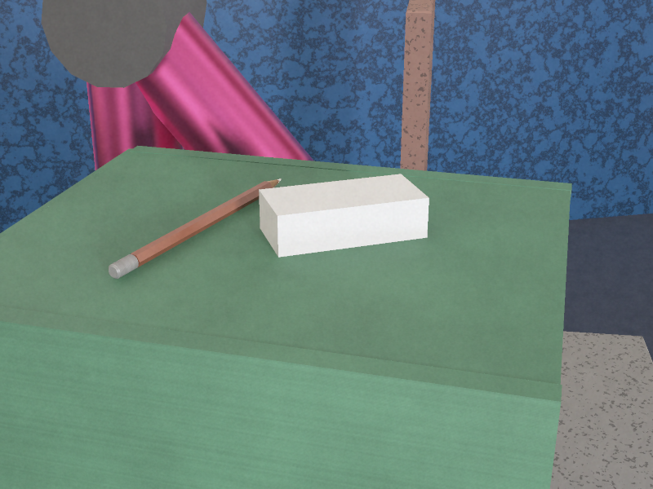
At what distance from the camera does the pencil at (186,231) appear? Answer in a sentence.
That's 0.45m.

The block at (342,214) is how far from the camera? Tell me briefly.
0.43m from the camera.

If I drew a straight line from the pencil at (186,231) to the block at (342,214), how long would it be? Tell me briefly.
About 0.08m apart.

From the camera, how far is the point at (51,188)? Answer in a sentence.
The camera is 3.74m from the point at (51,188).

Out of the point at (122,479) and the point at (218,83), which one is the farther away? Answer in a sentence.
The point at (218,83) lies farther out.

